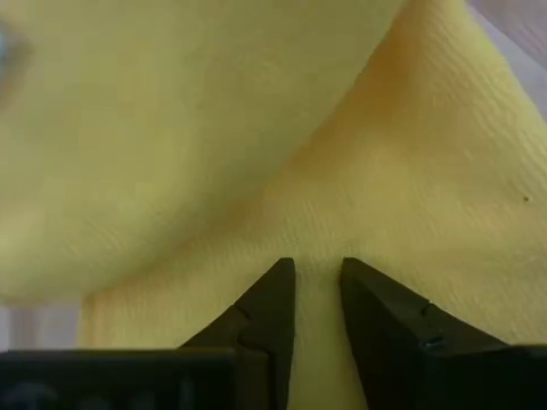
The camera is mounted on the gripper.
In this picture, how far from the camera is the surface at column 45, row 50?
14.3 cm or so.
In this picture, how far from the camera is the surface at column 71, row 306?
11.9 cm or so.
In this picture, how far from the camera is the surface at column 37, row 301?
11.9 cm or so.
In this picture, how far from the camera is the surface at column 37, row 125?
13.6 cm or so.
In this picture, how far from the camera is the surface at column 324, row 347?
9.9 cm or so.
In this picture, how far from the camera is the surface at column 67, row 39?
14.3 cm or so.
